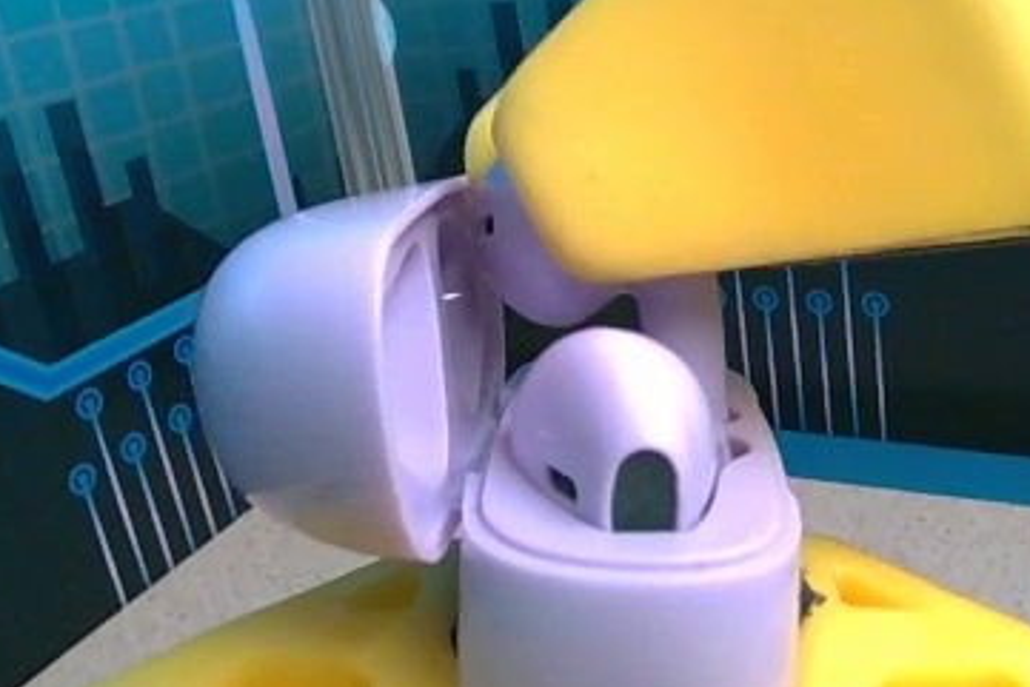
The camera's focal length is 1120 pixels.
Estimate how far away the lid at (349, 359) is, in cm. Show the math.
Real size ≈ 2.1 cm
Opposite edges: (321, 206), (386, 554)
Apparent size = √((386 − 321)² + (554 − 206)²) = 354 px
Distance from the camera = focal length × real size / apparent size = 1120 × 2.1 / 354 = 6.6 cm
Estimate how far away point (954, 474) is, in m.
0.67
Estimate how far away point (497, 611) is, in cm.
6.0
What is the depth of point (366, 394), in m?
0.06
